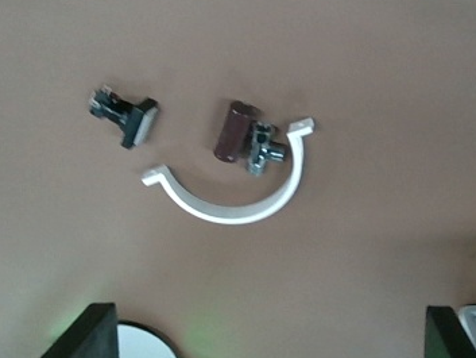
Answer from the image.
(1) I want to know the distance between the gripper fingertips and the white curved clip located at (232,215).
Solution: approx 44.1 centimeters
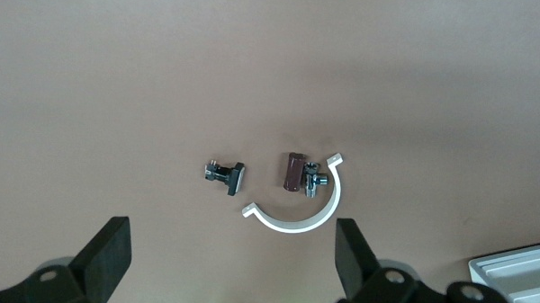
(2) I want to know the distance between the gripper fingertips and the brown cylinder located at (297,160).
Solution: approx 42.7 centimeters
